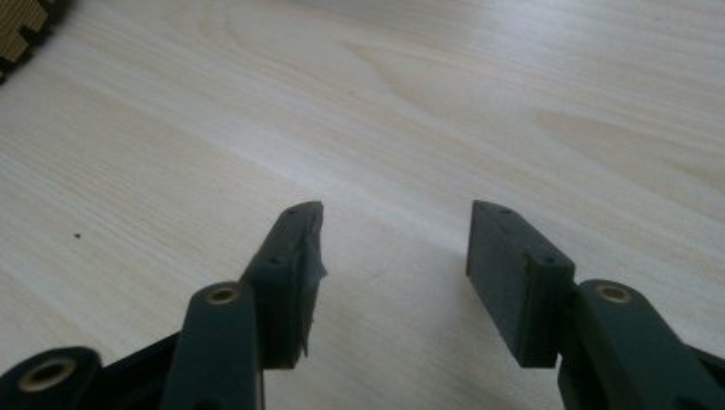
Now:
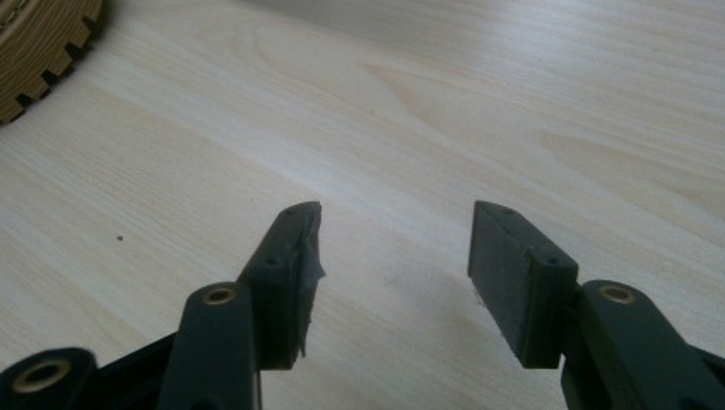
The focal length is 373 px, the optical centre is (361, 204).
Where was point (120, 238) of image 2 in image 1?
[78, 235]
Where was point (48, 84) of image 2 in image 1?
[3, 71]
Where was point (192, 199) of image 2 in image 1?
[157, 191]
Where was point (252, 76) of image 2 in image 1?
[223, 58]
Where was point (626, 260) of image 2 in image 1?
[632, 246]
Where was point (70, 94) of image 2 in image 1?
[27, 82]
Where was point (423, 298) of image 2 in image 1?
[409, 293]
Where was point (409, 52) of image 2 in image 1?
[392, 28]
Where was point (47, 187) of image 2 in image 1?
out of view
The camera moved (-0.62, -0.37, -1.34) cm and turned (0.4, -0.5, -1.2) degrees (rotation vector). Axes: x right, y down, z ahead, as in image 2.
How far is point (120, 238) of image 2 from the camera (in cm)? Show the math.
Same point in image 1: (78, 235)
Lens distortion: small
Corrected for the turn = (78, 235) rotated by (-0.4, 0.5, 1.2) degrees = (82, 232)
Shift in x = 82 − 120 = -38 px
Pixels from centre = 82 − 361 = -279 px
Depth = (focal length × move right − pixels from centre × move ahead) ÷ shift = (373 × (-0.62) − (-279) × (-1.34)) ÷ (-38) = (-231.26 − 373.86) ÷ (-38) = -605.12 ÷ (-38) = 15.9 cm
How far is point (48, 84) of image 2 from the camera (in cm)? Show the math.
Same point in image 1: (3, 71)
Lens distortion: small
Corrected for the turn = (3, 71) rotated by (-0.4, 0.5, 1.2) degrees = (13, 68)
Shift in x = 13 − 48 = -35 px
Pixels from centre = 13 − 361 = -348 px
Depth = (focal length × move right − pixels from centre × move ahead) ÷ shift = (373 × (-0.62) − (-348) × (-1.34)) ÷ (-35) = (-231.26 − 466.32) ÷ (-35) = -697.58 ÷ (-35) = 19.9 cm
